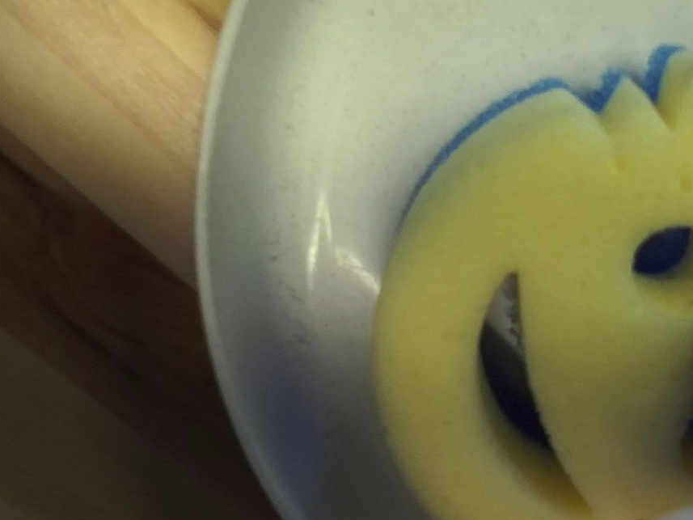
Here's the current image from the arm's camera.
Tell me the distance from the viewpoint to point (424, 15). Tell me briefly. Around 0.175 m.
In this picture, how far from the camera is the yellow sponge at pixel (585, 213)? Answer in a sentence. I'd say 0.147 m.
Depth of point (466, 133) from the viewer? Answer in a sentence. The camera is 0.180 m from point (466, 133).
More than 0.1 m between the camera and point (576, 140)? Reply YES or NO. YES
What depth does the camera see point (479, 31) at? Tell me briefly. Approximately 0.175 m.
How far is point (424, 15) located from the yellow sponge at pixel (585, 213)? Tell me briefly. roughly 0.055 m
How far from the camera would you say point (327, 243) is? Tell me briefly. About 0.188 m.
